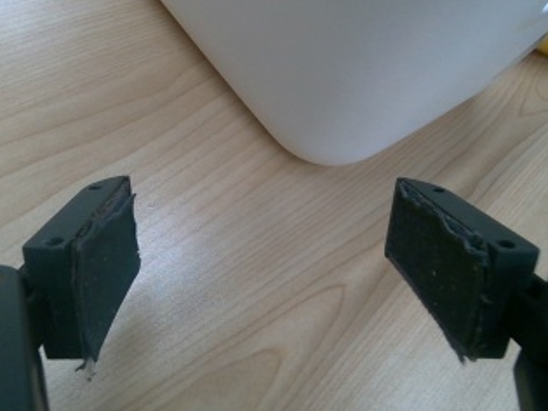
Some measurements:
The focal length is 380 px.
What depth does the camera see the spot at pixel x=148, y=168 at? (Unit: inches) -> 6.1 inches
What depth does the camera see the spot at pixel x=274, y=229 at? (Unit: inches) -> 6.3 inches
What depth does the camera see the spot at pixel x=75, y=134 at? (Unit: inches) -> 5.9 inches
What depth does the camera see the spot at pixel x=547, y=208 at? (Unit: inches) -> 8.5 inches
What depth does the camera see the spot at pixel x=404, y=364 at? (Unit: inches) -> 5.9 inches
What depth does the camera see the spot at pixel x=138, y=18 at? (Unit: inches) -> 7.5 inches
